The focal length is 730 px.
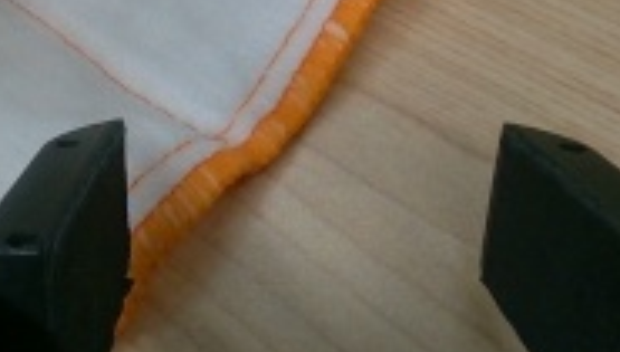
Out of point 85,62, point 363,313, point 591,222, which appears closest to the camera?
point 591,222

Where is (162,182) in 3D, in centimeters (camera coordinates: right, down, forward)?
(-2.6, 0.1, 12.4)

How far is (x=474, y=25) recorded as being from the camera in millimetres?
140

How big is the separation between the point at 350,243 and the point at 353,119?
24 millimetres

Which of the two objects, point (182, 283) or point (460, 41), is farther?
point (460, 41)

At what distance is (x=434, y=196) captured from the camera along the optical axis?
0.124 metres

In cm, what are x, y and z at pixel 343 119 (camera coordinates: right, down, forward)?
(0.6, -1.0, 13.0)

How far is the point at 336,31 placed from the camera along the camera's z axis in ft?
0.443

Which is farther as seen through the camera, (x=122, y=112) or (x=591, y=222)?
(x=122, y=112)

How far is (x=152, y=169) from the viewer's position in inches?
4.94

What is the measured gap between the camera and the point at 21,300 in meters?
0.066

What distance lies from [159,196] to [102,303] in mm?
41

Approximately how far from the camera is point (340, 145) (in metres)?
0.128

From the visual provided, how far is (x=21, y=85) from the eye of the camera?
0.133 metres

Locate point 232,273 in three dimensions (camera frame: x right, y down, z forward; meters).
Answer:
(-0.013, 0.016, 0.117)

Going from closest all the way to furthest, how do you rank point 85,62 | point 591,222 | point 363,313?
point 591,222 < point 363,313 < point 85,62

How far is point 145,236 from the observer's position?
119 mm

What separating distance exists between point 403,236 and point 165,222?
3.9cm

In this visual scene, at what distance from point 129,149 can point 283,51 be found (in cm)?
3.4

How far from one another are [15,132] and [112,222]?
5.3 centimetres

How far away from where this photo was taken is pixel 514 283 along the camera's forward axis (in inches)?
3.56
